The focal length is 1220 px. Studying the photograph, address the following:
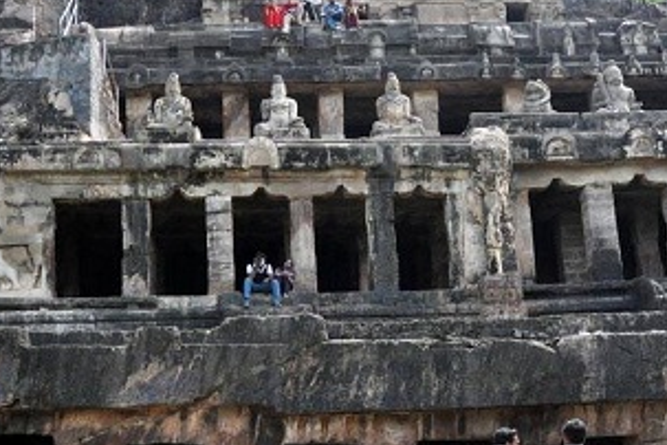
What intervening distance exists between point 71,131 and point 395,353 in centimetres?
930

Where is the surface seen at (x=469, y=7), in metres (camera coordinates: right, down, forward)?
(4.18, -6.57, 37.20)

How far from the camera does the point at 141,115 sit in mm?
30427

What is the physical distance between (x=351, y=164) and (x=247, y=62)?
8900 millimetres

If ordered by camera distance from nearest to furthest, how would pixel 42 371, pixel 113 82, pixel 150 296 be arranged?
pixel 42 371 < pixel 150 296 < pixel 113 82

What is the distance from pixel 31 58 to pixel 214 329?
10.0 metres

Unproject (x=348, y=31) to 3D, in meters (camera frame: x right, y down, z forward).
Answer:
(0.42, -5.15, 32.90)

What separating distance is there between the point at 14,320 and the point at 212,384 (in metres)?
4.77

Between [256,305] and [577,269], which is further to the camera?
[577,269]

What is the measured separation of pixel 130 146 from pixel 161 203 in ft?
4.36

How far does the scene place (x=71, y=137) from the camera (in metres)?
24.7

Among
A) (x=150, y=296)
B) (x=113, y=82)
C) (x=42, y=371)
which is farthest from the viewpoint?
(x=113, y=82)

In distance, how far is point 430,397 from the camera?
19.2 meters

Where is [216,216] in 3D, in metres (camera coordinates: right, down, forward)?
(-2.24, -0.11, 23.41)

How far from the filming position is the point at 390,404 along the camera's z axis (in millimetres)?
19146

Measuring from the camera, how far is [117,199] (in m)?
23.4

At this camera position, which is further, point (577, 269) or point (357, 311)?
point (577, 269)

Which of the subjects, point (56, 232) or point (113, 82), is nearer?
point (56, 232)

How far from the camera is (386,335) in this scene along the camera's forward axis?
20.7 m

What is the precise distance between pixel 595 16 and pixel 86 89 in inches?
690

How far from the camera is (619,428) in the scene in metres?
19.7

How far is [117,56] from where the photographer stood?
31595 millimetres

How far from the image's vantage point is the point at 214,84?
3101cm
